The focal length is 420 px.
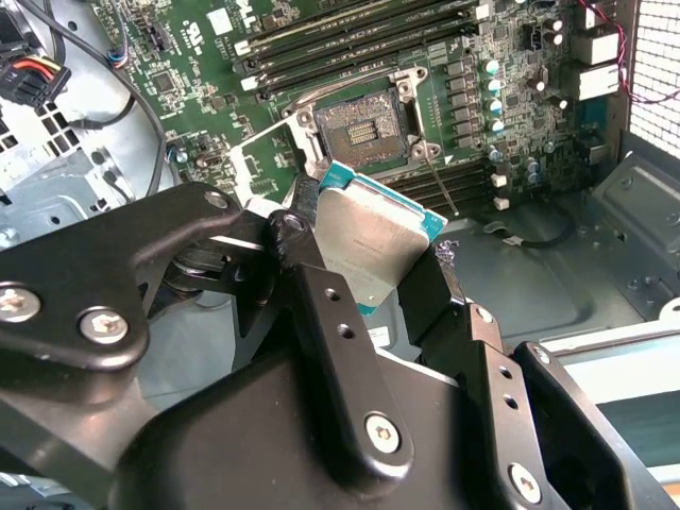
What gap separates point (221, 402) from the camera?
63 millimetres

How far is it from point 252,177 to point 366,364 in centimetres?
27.1

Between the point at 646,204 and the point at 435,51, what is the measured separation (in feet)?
0.512

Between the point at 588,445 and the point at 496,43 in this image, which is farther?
the point at 496,43

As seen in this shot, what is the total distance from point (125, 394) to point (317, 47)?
0.847 feet

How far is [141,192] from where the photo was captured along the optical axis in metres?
0.342

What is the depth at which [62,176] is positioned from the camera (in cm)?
23.5

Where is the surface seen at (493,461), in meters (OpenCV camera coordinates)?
(0.026, 0.035, 0.069)

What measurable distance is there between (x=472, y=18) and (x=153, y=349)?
323 millimetres

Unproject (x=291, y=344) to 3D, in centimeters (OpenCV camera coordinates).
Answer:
(-0.9, 1.8, 8.2)

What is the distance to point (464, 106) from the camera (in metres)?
0.288

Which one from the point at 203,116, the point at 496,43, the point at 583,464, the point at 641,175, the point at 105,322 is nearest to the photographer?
the point at 105,322

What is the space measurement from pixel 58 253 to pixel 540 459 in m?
0.090

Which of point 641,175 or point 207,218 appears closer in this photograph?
point 207,218

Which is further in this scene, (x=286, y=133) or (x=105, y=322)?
(x=286, y=133)

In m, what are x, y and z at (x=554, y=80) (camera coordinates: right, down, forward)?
(0.146, -0.116, 0.281)

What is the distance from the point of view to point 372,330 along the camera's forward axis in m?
0.271

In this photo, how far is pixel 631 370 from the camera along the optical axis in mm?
220

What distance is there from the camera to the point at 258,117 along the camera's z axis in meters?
0.297

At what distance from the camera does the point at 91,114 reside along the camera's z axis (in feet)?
1.000

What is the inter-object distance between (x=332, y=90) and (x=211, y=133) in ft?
0.304

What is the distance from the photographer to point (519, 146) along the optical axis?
1.006 ft

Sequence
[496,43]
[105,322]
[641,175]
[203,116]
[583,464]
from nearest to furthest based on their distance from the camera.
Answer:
[105,322], [583,464], [641,175], [496,43], [203,116]
